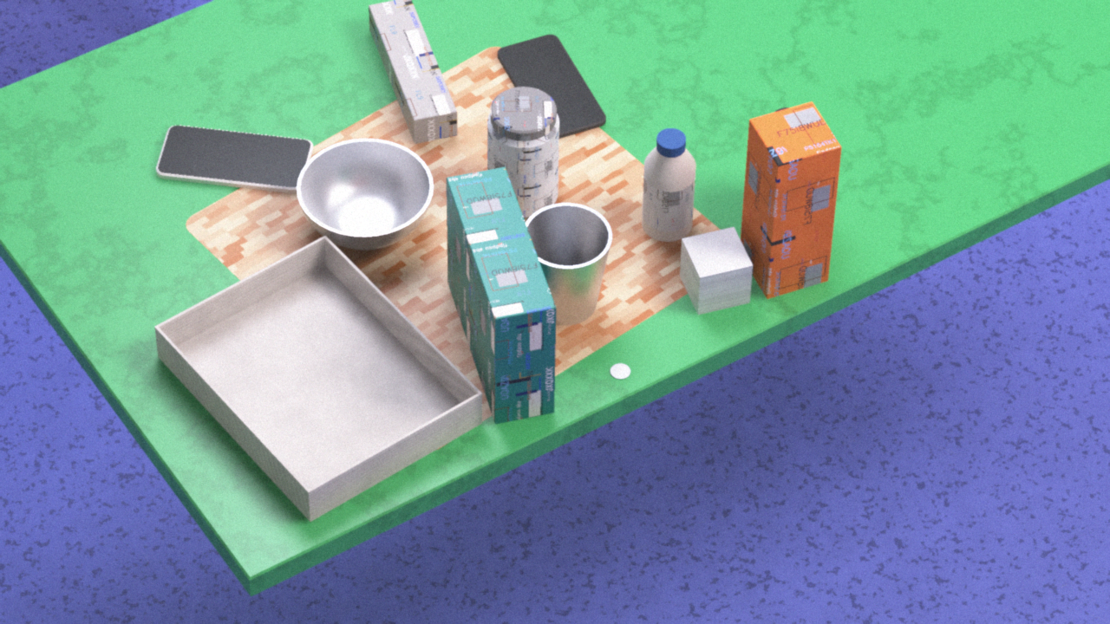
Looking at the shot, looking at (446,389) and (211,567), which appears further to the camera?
(211,567)

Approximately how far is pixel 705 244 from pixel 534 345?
0.26 m

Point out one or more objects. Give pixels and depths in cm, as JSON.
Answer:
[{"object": "phone", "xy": [555, 80], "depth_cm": 386.2}]

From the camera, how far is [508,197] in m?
3.54

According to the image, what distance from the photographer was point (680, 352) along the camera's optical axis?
361.2 centimetres

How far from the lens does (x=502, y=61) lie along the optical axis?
388.2 cm

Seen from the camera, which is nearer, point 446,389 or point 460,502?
point 446,389

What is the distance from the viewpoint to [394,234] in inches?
143.69

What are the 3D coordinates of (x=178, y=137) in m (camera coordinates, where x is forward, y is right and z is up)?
(3.797, -0.400, 0.186)

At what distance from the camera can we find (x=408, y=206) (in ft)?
12.23

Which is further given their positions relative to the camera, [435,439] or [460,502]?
[460,502]

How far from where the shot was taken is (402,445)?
11.416ft

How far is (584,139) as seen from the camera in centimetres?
381.3

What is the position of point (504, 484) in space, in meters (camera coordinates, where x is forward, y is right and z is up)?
(4.415, -0.063, -0.213)

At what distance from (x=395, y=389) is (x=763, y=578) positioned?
0.89 meters

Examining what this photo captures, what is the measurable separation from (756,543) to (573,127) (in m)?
0.76

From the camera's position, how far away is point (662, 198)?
3.67 m

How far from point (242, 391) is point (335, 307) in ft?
0.47
